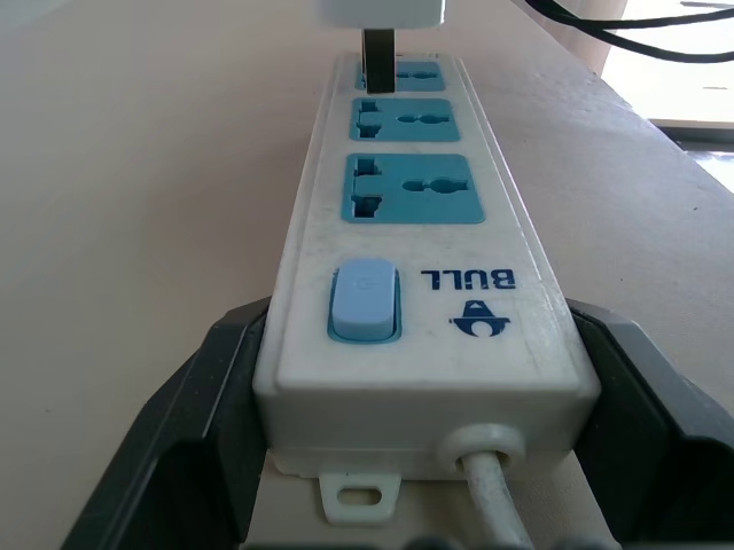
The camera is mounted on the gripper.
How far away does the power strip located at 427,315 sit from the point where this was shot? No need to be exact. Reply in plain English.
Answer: The picture puts the power strip located at 427,315 at a depth of 80 millimeters.
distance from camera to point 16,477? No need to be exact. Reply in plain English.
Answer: In camera coordinates, point 16,477 has a depth of 88 millimeters.
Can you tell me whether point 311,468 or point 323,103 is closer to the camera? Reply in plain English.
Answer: Of point 311,468 and point 323,103, the camera is closer to point 311,468.
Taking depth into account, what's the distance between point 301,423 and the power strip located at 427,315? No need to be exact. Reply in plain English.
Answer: As the crow flies, point 301,423 to the power strip located at 427,315 is 28 millimeters.
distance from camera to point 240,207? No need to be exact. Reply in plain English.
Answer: The depth of point 240,207 is 155 millimeters.
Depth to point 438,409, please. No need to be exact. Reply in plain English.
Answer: The distance between the lens and point 438,409 is 73 millimeters.
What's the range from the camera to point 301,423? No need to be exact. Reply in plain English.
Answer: The camera depth at point 301,423 is 76 millimeters.
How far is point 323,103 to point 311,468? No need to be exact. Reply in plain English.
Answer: A straight line from point 323,103 to point 311,468 would be 115 millimeters long.
